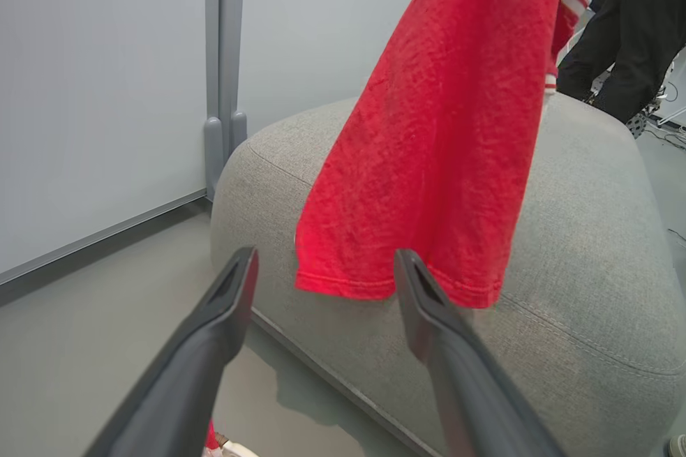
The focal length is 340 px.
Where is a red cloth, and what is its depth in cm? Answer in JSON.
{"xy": [419, 185], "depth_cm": 28.1}
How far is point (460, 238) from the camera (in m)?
0.262
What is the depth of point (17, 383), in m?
0.445
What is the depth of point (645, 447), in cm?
26.3
